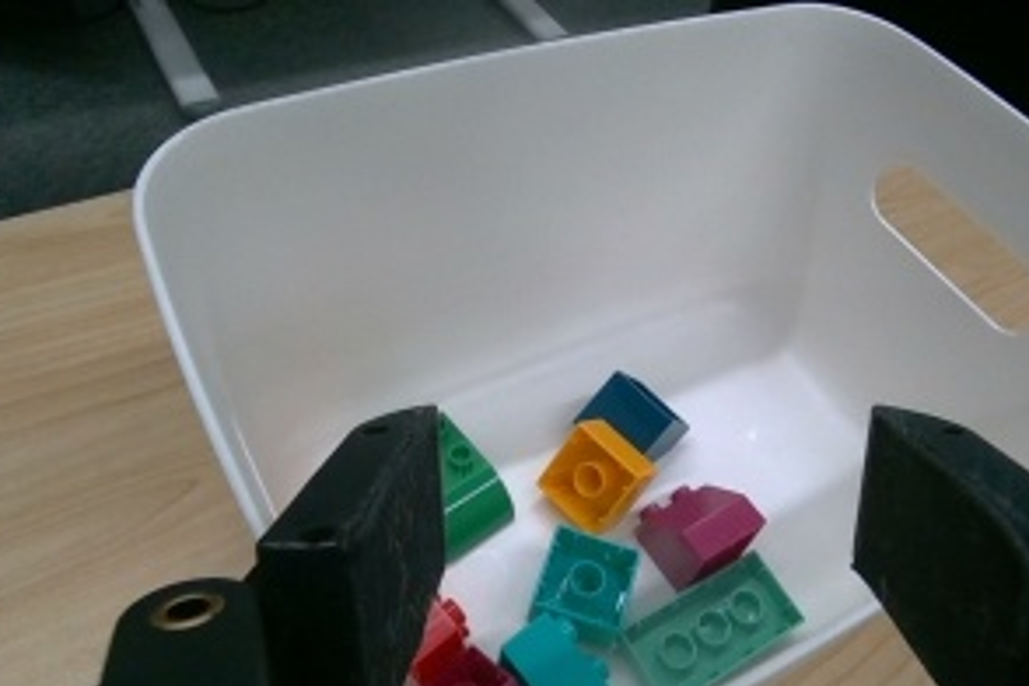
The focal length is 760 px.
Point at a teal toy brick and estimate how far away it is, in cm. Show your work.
Location: (694, 642)
Endpoints: (642, 675), (778, 588)
Apparent span = sqrt((778 - 642)^2 + (675 - 588)^2) = 161 px
Physical span ≈ 5.9 cm
Distance = focal length * physical span / apparent span = 760 * 5.9 / 161 = 27.9 cm
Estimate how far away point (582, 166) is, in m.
0.272
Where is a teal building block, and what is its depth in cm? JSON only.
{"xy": [558, 673], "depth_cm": 23.8}
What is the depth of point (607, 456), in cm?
28.7
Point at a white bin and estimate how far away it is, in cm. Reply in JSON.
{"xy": [460, 236], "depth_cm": 26.5}
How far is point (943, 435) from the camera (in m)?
0.088
